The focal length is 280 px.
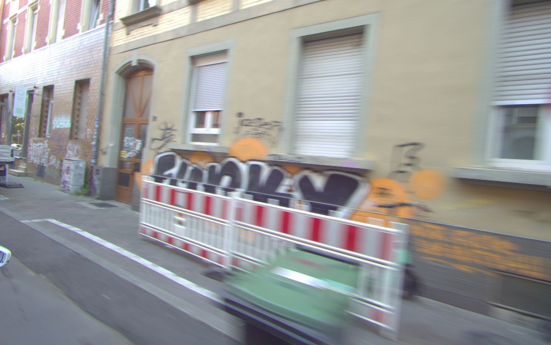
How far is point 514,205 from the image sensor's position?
3384 mm

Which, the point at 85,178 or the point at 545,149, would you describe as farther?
the point at 85,178

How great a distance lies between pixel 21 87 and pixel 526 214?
16.0 meters

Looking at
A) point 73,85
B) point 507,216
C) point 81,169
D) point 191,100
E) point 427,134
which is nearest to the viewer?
point 507,216

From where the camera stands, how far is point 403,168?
407cm

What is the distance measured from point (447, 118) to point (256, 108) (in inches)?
128

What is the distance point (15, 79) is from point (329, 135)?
16416 mm

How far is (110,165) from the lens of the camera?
859cm

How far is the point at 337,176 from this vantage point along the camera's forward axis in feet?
15.0

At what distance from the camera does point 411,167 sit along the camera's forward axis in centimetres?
399

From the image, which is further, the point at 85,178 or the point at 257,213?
the point at 85,178

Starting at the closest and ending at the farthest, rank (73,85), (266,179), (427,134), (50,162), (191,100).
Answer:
(427,134) < (266,179) < (191,100) < (73,85) < (50,162)

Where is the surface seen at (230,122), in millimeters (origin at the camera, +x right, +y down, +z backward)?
(-964, -1157, -5874)

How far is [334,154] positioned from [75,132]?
9.84 metres

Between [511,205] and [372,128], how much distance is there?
76.6 inches

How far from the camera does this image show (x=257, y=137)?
548cm

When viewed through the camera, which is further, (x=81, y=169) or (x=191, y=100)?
(x=81, y=169)

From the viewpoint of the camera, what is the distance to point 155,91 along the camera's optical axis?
733 centimetres

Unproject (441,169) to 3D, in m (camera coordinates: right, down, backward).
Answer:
(2.21, -0.14, -3.80)

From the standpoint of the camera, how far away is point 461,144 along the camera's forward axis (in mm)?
3686

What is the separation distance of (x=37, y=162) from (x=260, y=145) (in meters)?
11.3

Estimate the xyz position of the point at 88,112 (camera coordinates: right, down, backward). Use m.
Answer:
(-6.21, -2.13, -9.32)

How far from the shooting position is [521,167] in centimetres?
356
